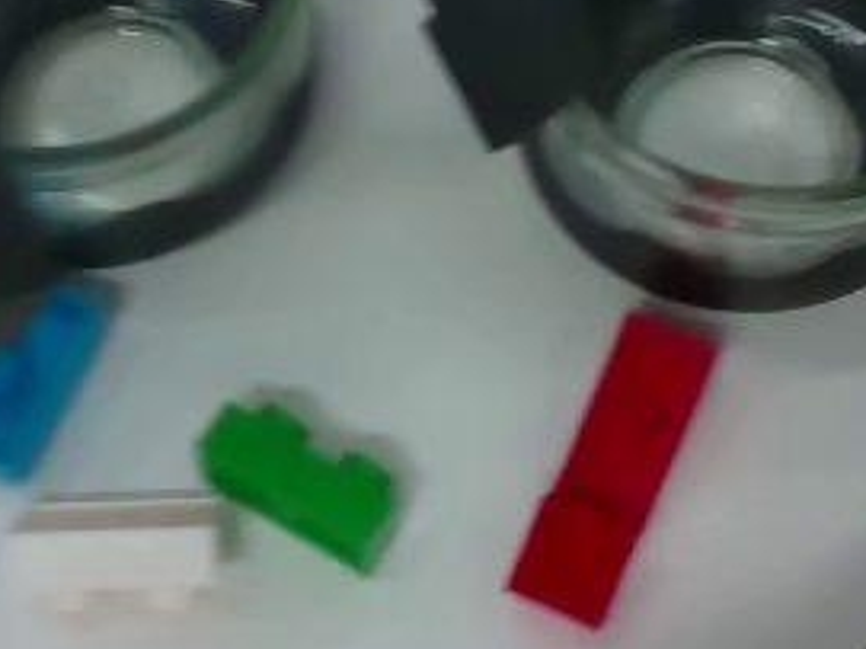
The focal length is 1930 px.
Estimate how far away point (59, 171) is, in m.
0.285
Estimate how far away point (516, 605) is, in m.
0.296
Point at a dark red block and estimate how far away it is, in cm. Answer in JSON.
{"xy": [583, 541], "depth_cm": 28.9}
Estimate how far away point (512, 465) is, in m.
0.305
